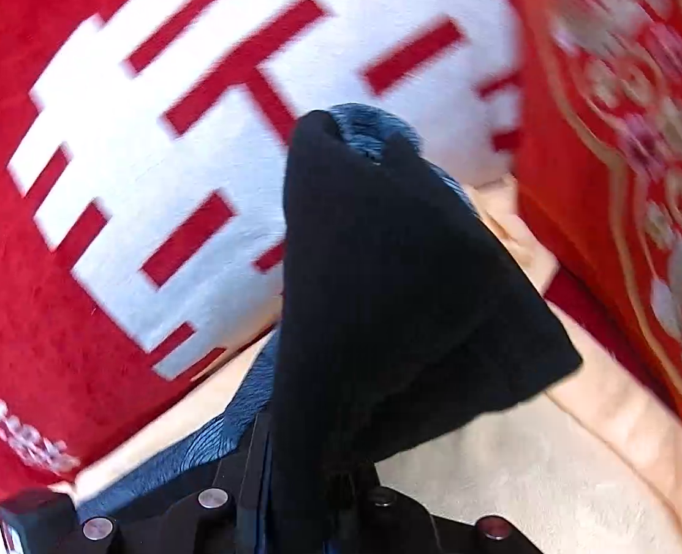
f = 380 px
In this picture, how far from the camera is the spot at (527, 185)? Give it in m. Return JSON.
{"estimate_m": 0.217}
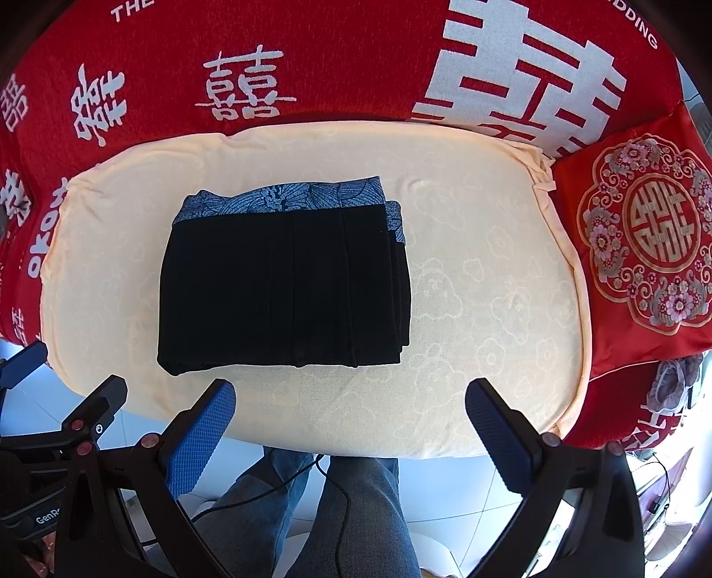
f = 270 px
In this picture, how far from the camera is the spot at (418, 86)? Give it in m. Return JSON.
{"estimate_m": 0.288}
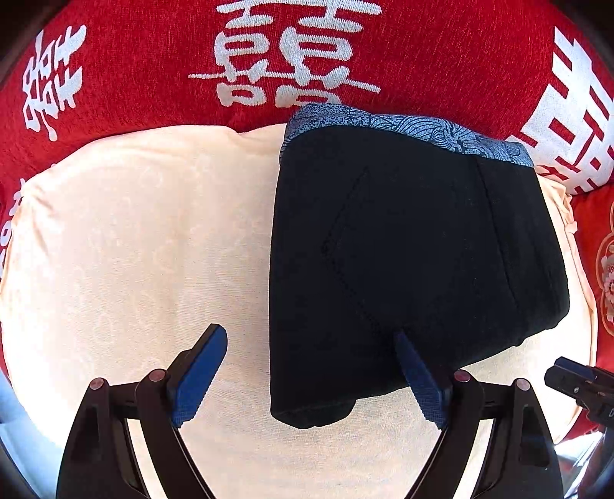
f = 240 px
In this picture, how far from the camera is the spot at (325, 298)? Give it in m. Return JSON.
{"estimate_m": 0.113}
